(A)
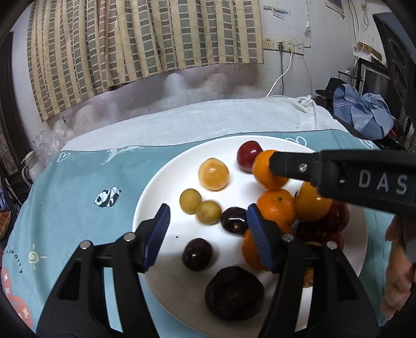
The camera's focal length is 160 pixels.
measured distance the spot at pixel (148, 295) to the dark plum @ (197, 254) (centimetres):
7.0
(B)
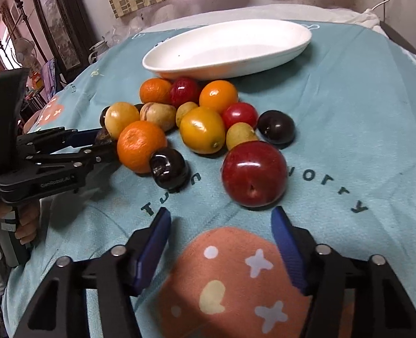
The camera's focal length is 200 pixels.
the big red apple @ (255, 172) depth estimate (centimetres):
11.0
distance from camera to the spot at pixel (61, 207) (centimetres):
18.4
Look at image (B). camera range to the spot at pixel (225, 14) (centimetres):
49.2
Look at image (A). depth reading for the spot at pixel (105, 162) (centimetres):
27.6
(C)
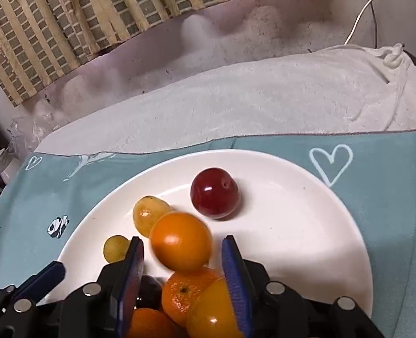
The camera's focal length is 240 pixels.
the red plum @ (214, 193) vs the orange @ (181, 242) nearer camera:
orange
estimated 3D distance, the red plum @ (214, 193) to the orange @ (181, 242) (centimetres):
6.4
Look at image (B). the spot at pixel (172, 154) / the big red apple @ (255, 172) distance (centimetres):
6.8
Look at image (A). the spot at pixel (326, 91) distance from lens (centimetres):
77.0
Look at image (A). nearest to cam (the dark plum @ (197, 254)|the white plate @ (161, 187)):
dark plum
